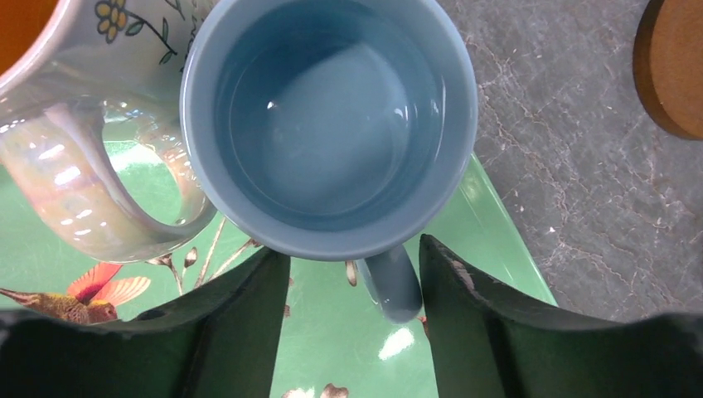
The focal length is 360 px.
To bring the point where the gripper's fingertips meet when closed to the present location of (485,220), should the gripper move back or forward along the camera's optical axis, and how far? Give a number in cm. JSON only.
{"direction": "forward", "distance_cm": 6.1}

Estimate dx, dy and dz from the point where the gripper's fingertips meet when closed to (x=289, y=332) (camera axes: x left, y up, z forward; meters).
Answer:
(0.037, -0.058, 0.058)

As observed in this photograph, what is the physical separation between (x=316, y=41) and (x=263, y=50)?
0.062ft

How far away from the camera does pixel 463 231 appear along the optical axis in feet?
0.698

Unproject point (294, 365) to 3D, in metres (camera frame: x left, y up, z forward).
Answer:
(0.037, -0.098, 0.212)

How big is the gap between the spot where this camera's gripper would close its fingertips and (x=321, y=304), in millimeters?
74

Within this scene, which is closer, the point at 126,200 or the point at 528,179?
the point at 126,200

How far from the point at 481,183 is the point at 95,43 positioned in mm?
176

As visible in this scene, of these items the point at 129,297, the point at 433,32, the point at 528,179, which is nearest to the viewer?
the point at 433,32

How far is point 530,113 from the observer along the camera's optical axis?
0.211 m

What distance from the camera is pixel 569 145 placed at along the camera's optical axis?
0.715 ft

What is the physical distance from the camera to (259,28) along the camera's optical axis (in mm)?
108

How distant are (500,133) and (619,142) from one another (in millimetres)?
81

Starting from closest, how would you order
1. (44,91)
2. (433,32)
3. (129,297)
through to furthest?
(44,91) < (433,32) < (129,297)

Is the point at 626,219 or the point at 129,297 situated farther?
the point at 626,219

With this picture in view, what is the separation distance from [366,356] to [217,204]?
153 millimetres

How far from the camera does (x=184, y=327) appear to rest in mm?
61

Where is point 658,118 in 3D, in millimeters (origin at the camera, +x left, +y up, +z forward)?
(-186, 51, 219)

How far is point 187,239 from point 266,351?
4.2 centimetres

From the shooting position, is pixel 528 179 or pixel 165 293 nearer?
pixel 165 293

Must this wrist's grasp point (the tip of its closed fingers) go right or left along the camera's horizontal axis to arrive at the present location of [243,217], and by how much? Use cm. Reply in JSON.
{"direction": "left", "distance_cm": 3.3}

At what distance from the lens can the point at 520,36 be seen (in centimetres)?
20.2

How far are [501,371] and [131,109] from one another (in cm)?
11.1

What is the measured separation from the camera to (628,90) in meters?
0.217

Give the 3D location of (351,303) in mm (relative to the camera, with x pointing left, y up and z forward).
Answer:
(3, -61, 210)

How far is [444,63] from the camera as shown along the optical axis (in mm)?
112

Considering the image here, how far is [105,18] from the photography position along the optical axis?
7.1 cm
